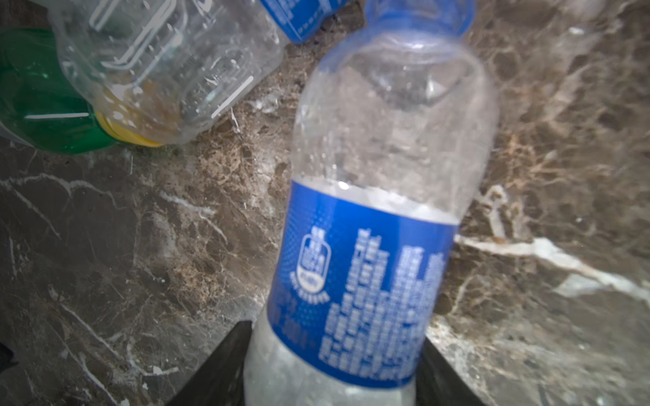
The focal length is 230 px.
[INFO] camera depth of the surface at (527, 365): 95 mm
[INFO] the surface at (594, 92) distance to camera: 81 mm
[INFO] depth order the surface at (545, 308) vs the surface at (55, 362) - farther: the surface at (55, 362)
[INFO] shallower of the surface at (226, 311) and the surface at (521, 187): the surface at (521, 187)
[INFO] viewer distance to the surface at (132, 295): 175 mm
